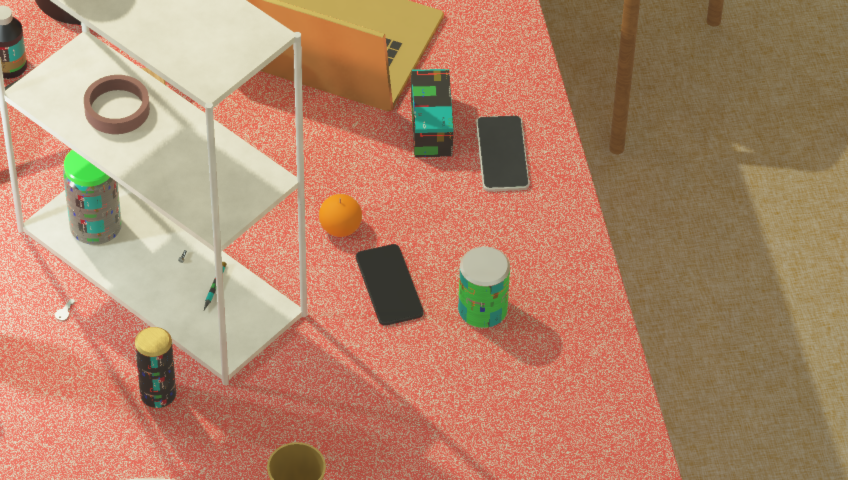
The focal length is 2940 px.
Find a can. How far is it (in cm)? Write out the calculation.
Pixel: (155, 367)
Edge pixels: (137, 369), (173, 366)
Apparent size = √((173 - 137)² + (369 - 366)²) = 36 px
Physical size ≈ 5.1 cm
Distance from the camera = focal length · physical size / apparent size = 2940 · 5.1 / 36 = 416.5 cm
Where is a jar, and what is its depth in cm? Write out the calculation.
Pixel: (91, 201)
Edge pixels: (66, 199), (118, 193)
Apparent size = √((118 - 66)² + (199 - 193)²) = 52 px
Physical size ≈ 7.9 cm
Distance from the camera = focal length · physical size / apparent size = 2940 · 7.9 / 52 = 446.7 cm
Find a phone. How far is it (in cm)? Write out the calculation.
Pixel: (502, 153)
Edge pixels: (479, 155), (525, 150)
Apparent size = √((525 - 479)² + (155 - 150)²) = 46 px
Physical size ≈ 7.2 cm
Distance from the camera = focal length · physical size / apparent size = 2940 · 7.2 / 46 = 460.2 cm
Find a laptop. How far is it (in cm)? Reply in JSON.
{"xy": [353, 47], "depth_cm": 451.8}
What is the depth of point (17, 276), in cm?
442.8
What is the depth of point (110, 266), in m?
4.428
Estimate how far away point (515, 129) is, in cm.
461.8
